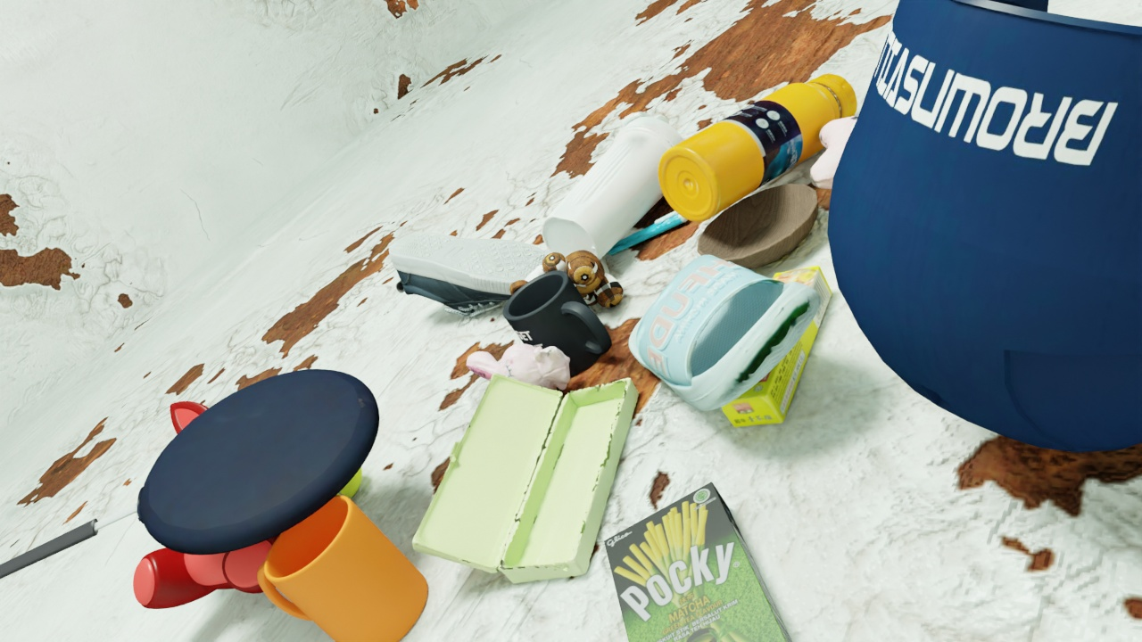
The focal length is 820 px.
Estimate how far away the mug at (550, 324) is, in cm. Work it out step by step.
Opposite edges: (527, 283), (589, 367)
Physical size across the line of sight ≈ 9.8 cm
Size in pixels = √((589 - 527)² + (367 - 283)²) = 104 px
Distance = focal length × physical size / size in pixels = 820 × 9.8 / 104 = 77.3 cm
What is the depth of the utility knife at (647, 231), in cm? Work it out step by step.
Opposite edges: (607, 254), (685, 218)
Physical size across the line of sight ≈ 9.5 cm
Size in pixels = √((685 - 607)² + (254 - 218)²) = 86 px
Distance = focal length × physical size / size in pixels = 820 × 9.5 / 86 = 90.6 cm
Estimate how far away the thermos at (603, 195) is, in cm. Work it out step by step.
Opposite edges: (671, 126), (563, 255)
Physical size across the line of sight ≈ 19.1 cm
Size in pixels = √((671 - 563)² + (255 - 126)²) = 168 px
Distance = focal length × physical size / size in pixels = 820 × 19.1 / 168 = 93.2 cm
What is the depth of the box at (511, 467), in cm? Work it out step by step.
Opposite edges: (579, 389), (519, 583)
Physical size across the line of sight ≈ 15.9 cm
Size in pixels = √((579 - 519)² + (583 - 389)²) = 203 px
Distance = focal length × physical size / size in pixels = 820 × 15.9 / 203 = 64.2 cm
